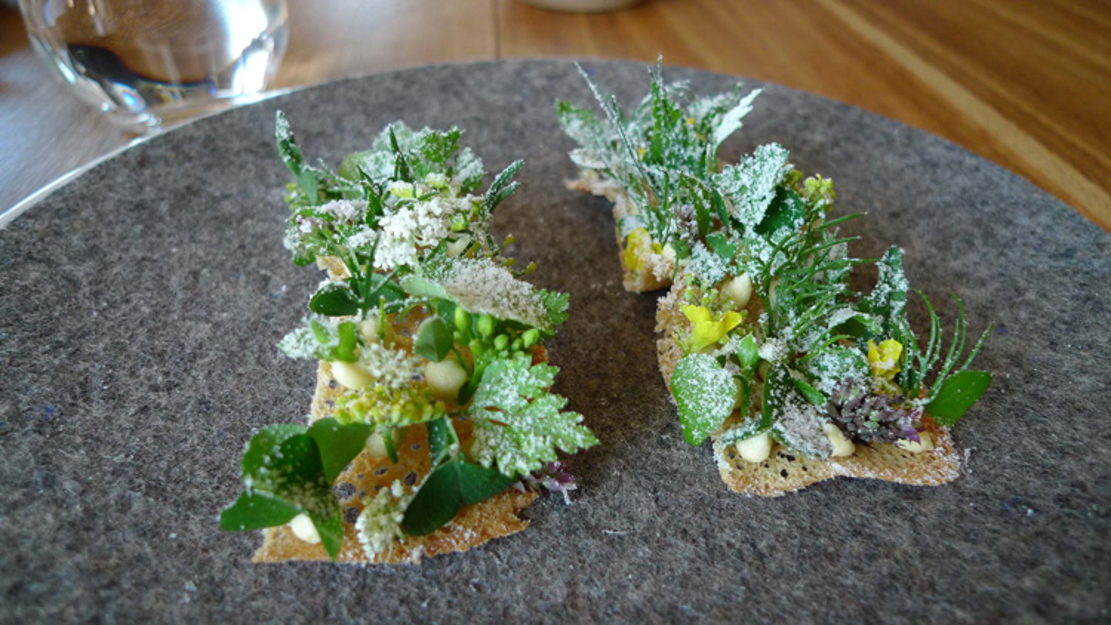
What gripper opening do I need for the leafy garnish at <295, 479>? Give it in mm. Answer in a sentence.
Side to side, the width of the leafy garnish at <295, 479> is about 23 millimeters.
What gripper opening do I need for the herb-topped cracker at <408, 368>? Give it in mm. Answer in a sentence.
Side to side, the width of the herb-topped cracker at <408, 368> is about 51 millimeters.
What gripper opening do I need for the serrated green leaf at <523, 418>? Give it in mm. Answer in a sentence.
Side to side, the width of the serrated green leaf at <523, 418> is about 21 millimeters.
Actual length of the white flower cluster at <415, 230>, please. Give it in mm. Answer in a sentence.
At full length, the white flower cluster at <415, 230> measures close to 22 millimeters.
